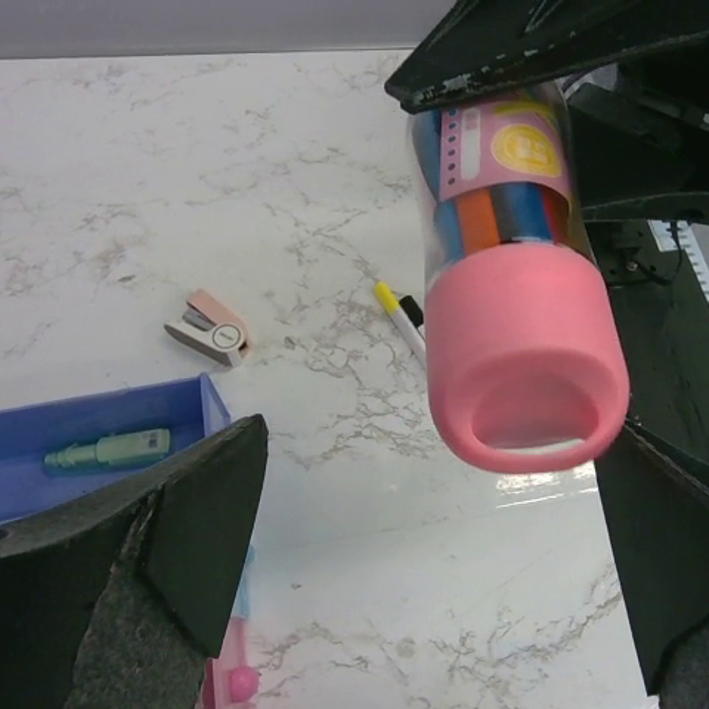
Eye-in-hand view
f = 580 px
- the pale pink stapler span: 6 centimeters.
- the pale pink stapler real width: 4 centimeters.
- more remote of the purple-blue bin and the pen located at (384,294): The pen.
- depth of the pale pink stapler: 45 centimeters.
